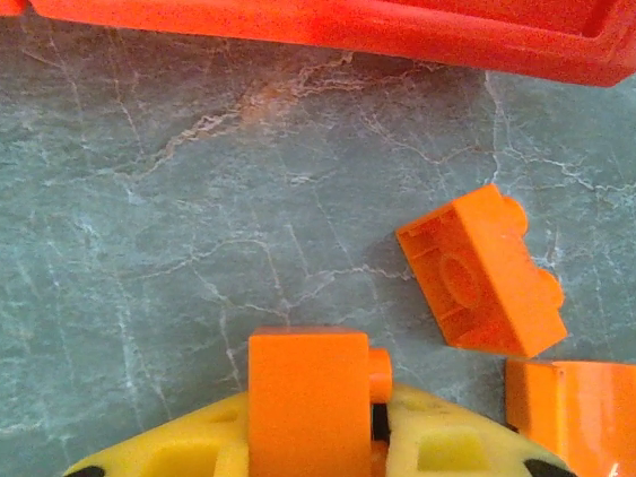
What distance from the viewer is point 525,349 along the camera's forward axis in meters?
0.078

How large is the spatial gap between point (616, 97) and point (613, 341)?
7.1cm

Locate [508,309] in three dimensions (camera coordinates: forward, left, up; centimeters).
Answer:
(7.9, -3.4, -1.3)

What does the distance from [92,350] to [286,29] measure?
0.250ft

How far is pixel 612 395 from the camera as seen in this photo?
102mm

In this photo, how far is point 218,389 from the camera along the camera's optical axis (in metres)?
0.097

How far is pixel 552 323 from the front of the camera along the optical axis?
0.262ft

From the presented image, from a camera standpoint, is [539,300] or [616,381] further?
[616,381]

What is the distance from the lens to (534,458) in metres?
0.062

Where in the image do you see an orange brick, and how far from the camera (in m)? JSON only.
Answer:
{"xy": [307, 399], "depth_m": 0.068}

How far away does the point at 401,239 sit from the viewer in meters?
0.108

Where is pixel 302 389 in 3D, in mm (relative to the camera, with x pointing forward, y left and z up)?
(69, 2, -24)

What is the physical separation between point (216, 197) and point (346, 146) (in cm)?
3.5

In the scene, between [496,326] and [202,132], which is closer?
[496,326]

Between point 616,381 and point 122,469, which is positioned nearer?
point 122,469

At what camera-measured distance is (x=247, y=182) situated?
10.6cm

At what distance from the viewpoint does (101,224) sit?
0.323ft

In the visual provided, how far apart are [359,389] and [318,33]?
64mm
